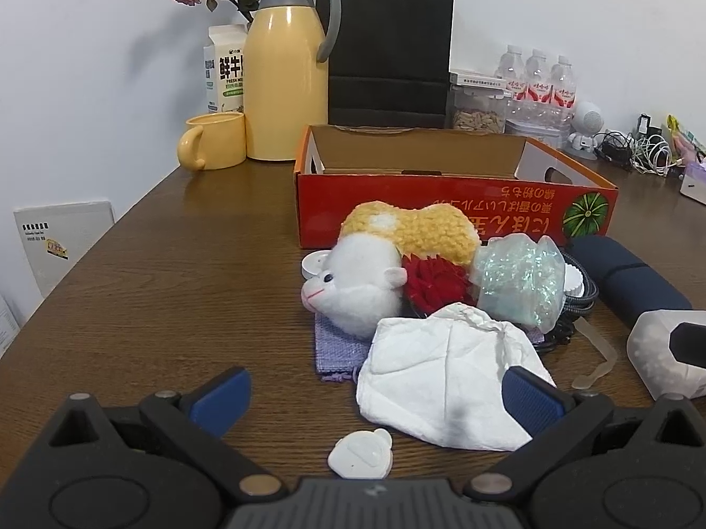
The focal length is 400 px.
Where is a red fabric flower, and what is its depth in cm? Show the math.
Location: (432, 282)
Edges: (403, 288), (467, 277)
Size in pixels = sqrt((467 - 403)^2 + (288 - 277)^2) = 65 px
Real size ≈ 4.0 cm
Depth = focal length * real size / size in pixels = 400 * 4.0 / 65 = 24.6 cm
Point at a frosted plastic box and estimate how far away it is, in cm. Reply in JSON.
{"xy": [651, 351], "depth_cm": 21.5}
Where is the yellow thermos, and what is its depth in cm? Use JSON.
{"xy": [284, 77], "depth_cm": 52.8}
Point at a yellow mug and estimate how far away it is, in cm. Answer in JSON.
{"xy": [216, 142], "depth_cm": 54.3}
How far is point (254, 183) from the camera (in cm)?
50.7
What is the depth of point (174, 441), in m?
0.069
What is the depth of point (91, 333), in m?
0.241
